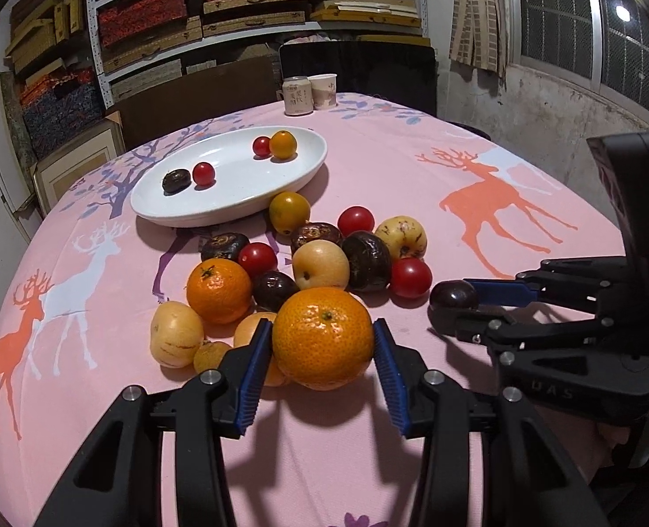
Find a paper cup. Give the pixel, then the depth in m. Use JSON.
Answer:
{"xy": [324, 90], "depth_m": 0.538}

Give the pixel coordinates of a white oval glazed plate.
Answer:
(220, 206)

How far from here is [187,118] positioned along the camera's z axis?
43.12 inches

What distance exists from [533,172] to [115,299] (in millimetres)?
553

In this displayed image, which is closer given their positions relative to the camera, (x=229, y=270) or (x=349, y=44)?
(x=229, y=270)

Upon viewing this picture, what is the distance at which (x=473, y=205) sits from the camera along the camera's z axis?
0.27 meters

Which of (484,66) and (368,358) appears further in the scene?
(484,66)

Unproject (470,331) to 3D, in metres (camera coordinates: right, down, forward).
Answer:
(0.079, 0.037, 0.128)

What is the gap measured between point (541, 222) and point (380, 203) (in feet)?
0.64

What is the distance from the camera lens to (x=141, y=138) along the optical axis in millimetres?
1034

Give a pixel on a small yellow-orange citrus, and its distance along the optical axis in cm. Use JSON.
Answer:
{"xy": [289, 212], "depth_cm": 22.5}

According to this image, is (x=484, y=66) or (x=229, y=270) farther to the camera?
(x=484, y=66)

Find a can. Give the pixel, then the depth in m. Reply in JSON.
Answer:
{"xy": [297, 96], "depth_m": 0.517}

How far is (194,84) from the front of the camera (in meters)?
1.02

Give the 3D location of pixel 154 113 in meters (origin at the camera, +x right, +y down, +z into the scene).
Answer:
(-0.842, -0.744, 1.001)

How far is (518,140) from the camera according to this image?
1.12 m

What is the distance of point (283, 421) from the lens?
0.427 ft

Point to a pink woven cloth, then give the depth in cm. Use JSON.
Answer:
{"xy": [392, 167], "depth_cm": 33.1}

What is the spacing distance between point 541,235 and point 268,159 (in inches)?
14.13

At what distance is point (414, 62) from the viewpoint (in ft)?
4.12

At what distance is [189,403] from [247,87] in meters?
1.46

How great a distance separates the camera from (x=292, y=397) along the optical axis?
0.14 m
